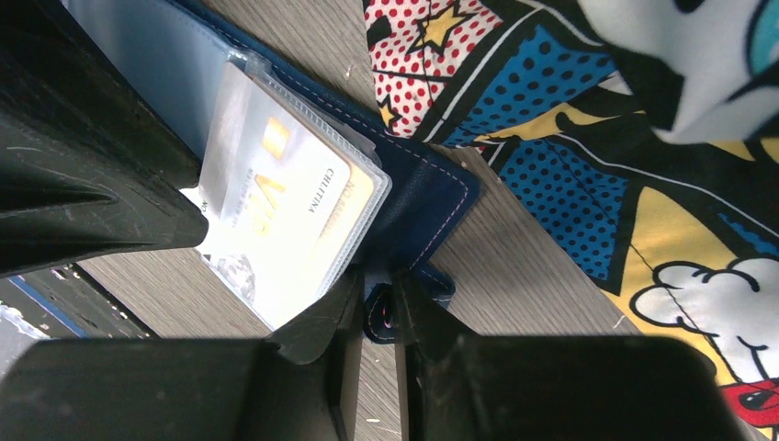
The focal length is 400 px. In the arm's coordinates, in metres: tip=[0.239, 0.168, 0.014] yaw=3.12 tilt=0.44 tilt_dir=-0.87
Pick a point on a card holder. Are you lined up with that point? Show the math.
Card holder: at (169, 59)
Spot straight below the gripper: (376, 273)
Offset right in the image ≈ -0.071 m
Offset up in the image ≈ 0.072 m
Image right, in the arm's axes = (cos(yaw), sin(yaw)) = (cos(3.12), sin(3.12)) = (-1.000, 0.022)
Image up, in the arm's axes = (-sin(yaw), cos(yaw)) = (-0.022, -1.000)
Move = offset right × image right + offset up × image up = -0.071 × (-1.000, 0.022) + 0.072 × (-0.022, -1.000) = (0.069, -0.074) m
Target = tip + move = (0.239, 0.168) + (0.069, -0.074) = (0.308, 0.094) m
Length of the move = √(0.069² + (-0.074)²) = 0.101 m
Lined up (within 0.02 m)? 0.101 ≥ 0.02, so no
